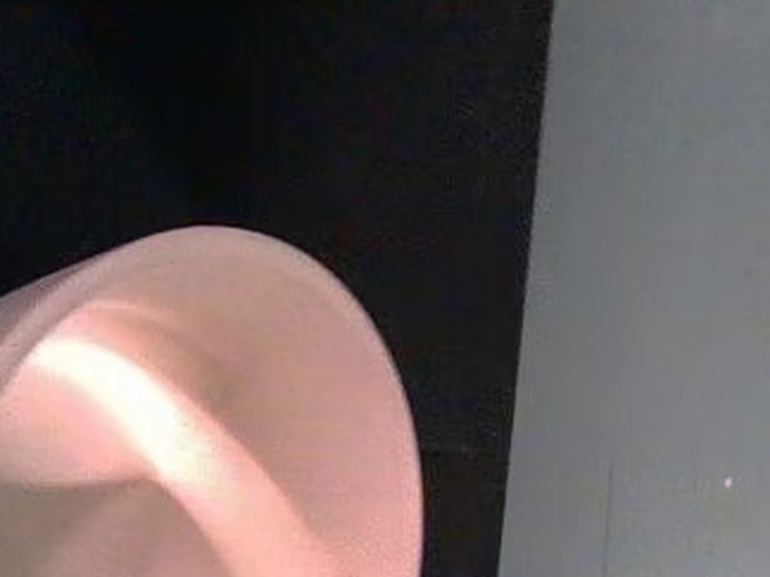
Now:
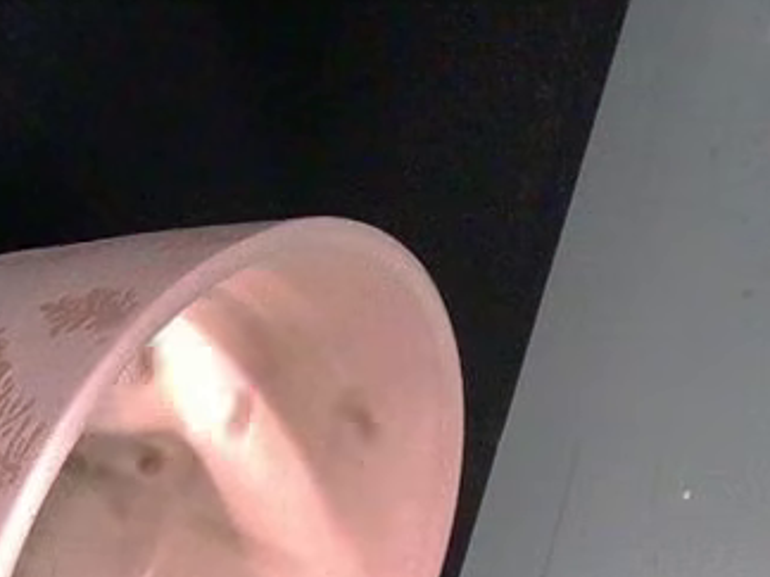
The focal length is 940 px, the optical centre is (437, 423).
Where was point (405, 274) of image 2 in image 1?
[297, 271]
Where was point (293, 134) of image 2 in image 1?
[220, 183]
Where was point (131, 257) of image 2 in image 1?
[23, 293]
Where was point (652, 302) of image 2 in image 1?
[656, 299]
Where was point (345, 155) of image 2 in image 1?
[279, 196]
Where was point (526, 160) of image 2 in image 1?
[474, 175]
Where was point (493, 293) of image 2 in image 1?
[466, 307]
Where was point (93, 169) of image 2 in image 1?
[22, 242]
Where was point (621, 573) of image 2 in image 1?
[678, 572]
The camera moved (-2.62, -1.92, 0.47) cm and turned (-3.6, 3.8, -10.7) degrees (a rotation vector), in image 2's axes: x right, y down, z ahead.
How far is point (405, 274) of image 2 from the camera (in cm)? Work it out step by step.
Match in image 1: (297, 271)
Lens distortion: small
With the camera's turn undone = (297, 271) rotated by (3.6, -3.8, 10.7) degrees = (268, 178)
Parallax in x = 268 − 405 = -137 px
Pixels from centre = 268 − 437 = -169 px
Depth = (focal length × move right − pixels from centre × move ahead) ÷ parallax = (940 × (-2.62) − (-169) × 0.47) ÷ (-137) = (-2462.8 − (-79.43)) ÷ (-137) = -2383.37 ÷ (-137) = 17.4 cm
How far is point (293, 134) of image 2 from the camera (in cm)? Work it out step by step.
Match in image 1: (220, 183)
Lens distortion: small
With the camera's turn undone = (220, 183) rotated by (3.6, -3.8, 10.7) degrees = (205, 71)
Parallax in x = 205 − 293 = -88 px
Pixels from centre = 205 − 437 = -232 px
Depth = (focal length × move right − pixels from centre × move ahead) ÷ parallax = (940 × (-2.62) − (-232) × 0.47) ÷ (-88) = (-2462.8 − (-109.04)) ÷ (-88) = -2353.76 ÷ (-88) = 26.7 cm
